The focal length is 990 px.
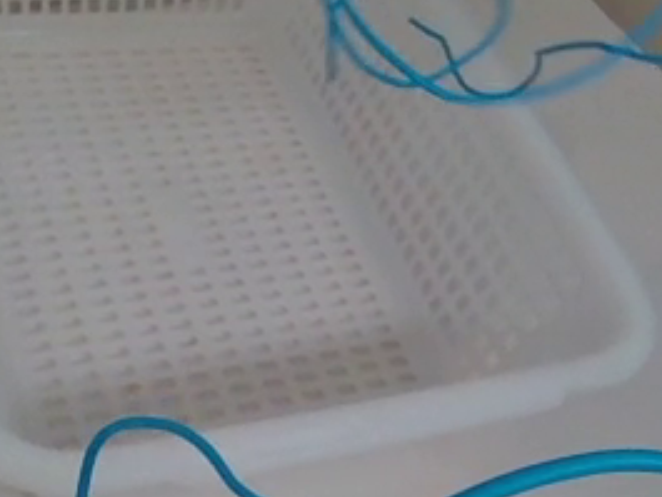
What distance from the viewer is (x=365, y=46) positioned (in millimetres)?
515

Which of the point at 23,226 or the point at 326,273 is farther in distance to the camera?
the point at 326,273

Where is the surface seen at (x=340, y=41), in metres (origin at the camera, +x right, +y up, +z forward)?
(0.004, 0.106, 0.532)

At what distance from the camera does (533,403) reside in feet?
1.108

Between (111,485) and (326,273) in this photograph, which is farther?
(326,273)

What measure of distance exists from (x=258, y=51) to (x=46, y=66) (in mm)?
121

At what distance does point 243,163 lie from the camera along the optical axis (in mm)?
511

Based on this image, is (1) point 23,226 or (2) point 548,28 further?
(2) point 548,28

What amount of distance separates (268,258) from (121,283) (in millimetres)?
74

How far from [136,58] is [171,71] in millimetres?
20

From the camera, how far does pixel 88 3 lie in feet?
1.753

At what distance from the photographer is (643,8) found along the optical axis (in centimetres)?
75.5

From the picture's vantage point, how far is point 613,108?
0.655 m

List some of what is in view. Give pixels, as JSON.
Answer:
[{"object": "blue cable", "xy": [633, 463]}]

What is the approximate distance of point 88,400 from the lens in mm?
394

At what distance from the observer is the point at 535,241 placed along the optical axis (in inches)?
16.39

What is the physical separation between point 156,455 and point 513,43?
0.468 meters

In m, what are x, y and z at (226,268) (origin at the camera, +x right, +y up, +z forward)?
(-0.049, -0.010, 0.462)
